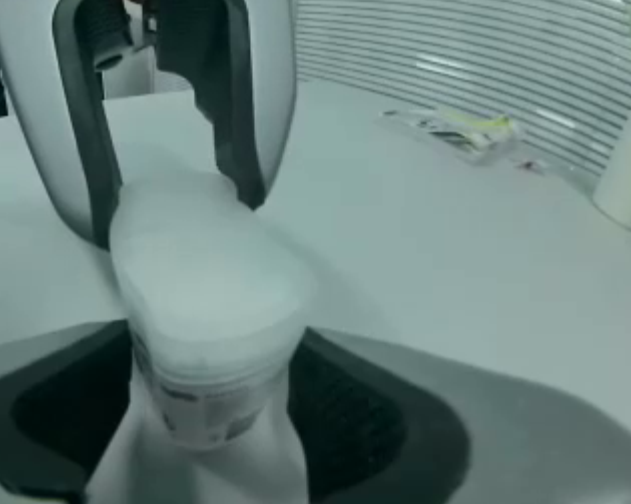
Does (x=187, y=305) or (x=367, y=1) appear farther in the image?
(x=367, y=1)

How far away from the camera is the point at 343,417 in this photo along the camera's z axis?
72 mm

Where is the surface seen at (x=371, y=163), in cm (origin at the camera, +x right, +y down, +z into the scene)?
(7.3, -10.8, 38.1)

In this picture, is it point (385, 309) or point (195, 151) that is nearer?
point (385, 309)

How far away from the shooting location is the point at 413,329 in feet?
0.624

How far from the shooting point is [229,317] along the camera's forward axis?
0.074 m

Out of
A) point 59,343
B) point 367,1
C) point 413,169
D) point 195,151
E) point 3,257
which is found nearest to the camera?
point 59,343

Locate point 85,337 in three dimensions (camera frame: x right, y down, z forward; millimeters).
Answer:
(-56, 26, 64)

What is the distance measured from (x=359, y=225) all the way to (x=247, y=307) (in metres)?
0.201

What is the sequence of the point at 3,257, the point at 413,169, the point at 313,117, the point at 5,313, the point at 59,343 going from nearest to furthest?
the point at 59,343, the point at 5,313, the point at 3,257, the point at 413,169, the point at 313,117

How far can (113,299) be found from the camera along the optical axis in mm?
150

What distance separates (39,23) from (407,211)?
0.309 m

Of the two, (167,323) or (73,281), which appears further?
(73,281)

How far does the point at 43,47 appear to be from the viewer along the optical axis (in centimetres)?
6.0

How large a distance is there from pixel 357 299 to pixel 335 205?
0.368ft

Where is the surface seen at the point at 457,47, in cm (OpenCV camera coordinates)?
(40.2, -48.9, 67.8)

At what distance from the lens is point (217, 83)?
112 mm

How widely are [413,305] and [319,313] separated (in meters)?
0.064

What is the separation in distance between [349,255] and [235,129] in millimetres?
145

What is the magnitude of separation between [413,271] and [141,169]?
275mm

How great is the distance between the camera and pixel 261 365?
0.253 feet

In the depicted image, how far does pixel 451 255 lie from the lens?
256 mm

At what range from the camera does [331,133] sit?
45.3cm
